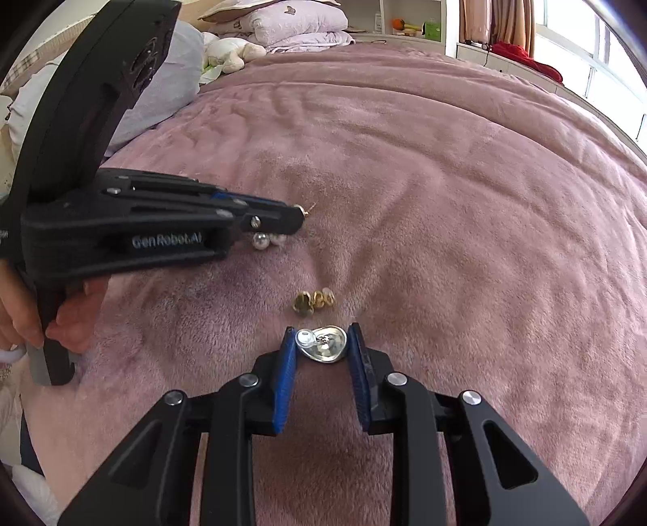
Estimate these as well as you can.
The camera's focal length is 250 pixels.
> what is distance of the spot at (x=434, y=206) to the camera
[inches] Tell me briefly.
It's about 6.4 in away.
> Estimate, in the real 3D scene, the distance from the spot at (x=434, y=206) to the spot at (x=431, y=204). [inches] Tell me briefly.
The distance is about 0.1 in.
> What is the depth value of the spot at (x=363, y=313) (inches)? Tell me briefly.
It's about 4.9 in away.
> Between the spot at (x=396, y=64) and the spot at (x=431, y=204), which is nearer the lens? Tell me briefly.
That's the spot at (x=431, y=204).
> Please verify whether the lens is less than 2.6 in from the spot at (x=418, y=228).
no
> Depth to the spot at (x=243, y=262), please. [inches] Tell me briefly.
6.1 in from the camera.
